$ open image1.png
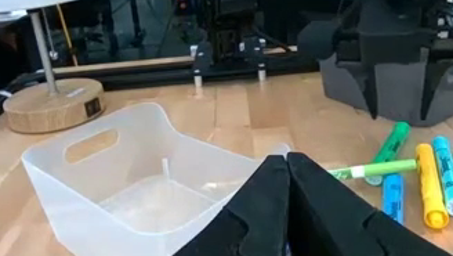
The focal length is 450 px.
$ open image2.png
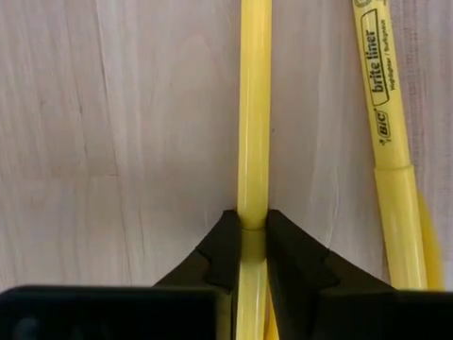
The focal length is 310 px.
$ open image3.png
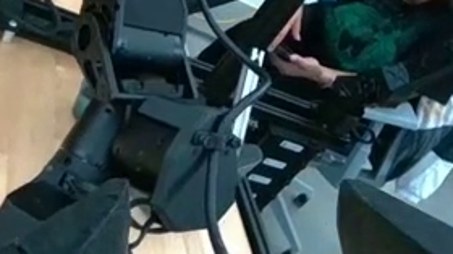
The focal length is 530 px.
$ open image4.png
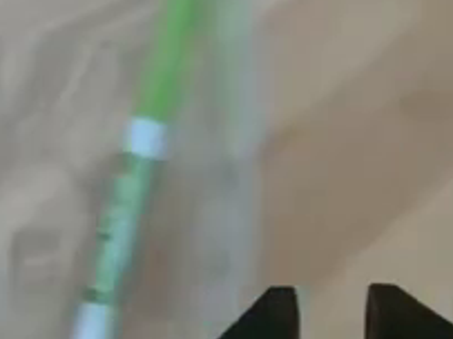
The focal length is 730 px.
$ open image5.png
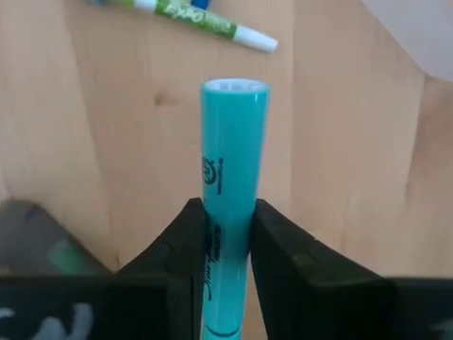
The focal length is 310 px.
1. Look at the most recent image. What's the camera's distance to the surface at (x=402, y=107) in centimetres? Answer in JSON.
{"result_cm": 23.2}
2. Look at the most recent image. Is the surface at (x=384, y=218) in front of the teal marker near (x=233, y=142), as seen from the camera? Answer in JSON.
{"result": false}
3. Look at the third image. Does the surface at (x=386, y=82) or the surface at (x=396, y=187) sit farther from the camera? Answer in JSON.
{"result": "surface at (x=396, y=187)"}
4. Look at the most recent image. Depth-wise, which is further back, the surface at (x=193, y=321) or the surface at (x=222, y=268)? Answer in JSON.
{"result": "surface at (x=222, y=268)"}
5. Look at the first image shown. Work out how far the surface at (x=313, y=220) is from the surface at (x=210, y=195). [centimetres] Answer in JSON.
{"result_cm": 36.1}
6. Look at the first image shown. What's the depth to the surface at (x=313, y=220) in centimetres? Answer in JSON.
{"result_cm": 7.8}
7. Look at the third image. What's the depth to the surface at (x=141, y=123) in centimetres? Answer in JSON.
{"result_cm": 33.5}
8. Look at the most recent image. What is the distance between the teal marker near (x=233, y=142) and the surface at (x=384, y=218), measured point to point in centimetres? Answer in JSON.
{"result_cm": 22.8}
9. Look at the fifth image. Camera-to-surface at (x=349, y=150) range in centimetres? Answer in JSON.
{"result_cm": 23.8}
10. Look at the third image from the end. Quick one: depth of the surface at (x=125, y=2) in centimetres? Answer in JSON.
{"result_cm": 34.8}
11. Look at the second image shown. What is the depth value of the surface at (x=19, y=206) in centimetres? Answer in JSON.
{"result_cm": 10.5}
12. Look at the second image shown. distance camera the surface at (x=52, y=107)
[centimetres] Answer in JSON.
{"result_cm": 9.9}
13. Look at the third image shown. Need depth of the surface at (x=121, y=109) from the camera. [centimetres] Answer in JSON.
{"result_cm": 34.8}
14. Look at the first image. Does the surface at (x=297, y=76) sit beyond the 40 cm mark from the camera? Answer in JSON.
{"result": true}
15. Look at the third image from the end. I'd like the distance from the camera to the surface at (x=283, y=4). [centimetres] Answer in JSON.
{"result_cm": 70.1}
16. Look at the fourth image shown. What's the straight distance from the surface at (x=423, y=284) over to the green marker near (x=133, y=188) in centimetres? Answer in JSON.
{"result_cm": 10.8}
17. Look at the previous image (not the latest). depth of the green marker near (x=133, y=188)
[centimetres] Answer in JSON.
{"result_cm": 23.0}
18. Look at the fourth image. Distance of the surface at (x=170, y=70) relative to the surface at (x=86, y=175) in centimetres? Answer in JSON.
{"result_cm": 4.4}
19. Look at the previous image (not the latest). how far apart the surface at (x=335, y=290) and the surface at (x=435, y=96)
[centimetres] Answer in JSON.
{"result_cm": 7.8}
